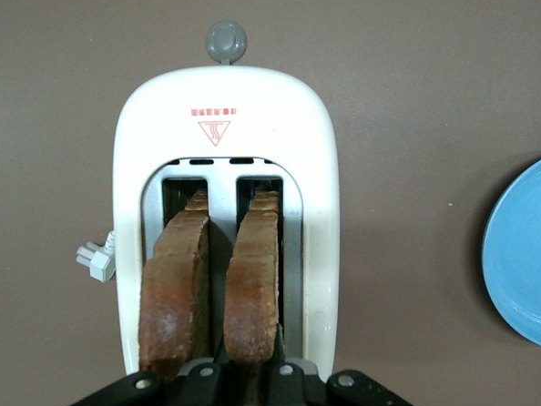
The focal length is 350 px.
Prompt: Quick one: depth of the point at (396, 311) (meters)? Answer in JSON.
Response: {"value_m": 0.36}

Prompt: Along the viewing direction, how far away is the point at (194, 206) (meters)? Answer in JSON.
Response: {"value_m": 0.21}

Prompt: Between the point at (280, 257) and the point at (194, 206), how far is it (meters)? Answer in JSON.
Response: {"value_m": 0.06}

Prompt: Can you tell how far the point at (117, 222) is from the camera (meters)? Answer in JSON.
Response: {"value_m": 0.20}

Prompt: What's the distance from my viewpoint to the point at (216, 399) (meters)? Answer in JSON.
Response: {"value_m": 0.10}

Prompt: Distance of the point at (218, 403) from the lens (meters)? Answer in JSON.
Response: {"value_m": 0.11}

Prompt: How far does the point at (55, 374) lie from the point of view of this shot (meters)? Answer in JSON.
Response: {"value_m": 0.38}

